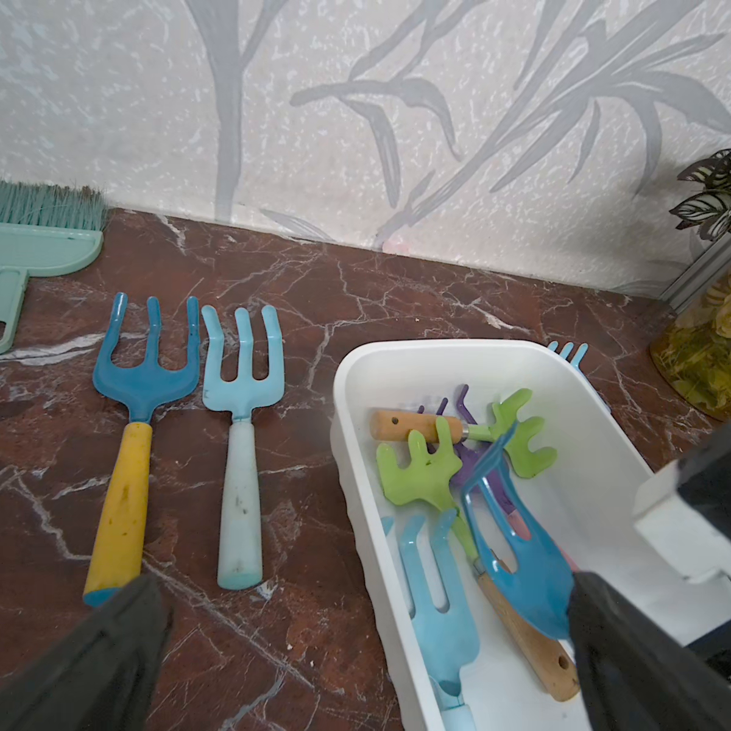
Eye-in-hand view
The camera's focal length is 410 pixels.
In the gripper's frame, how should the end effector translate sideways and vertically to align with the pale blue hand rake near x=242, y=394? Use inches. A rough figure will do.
left: 4 inches, then down: 3 inches
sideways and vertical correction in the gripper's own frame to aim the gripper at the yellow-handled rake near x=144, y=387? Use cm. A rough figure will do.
left: 16 centimeters, then down: 6 centimeters
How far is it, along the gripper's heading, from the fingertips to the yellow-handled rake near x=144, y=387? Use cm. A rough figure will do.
20 centimeters
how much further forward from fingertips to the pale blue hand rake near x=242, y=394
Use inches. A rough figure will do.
8 inches
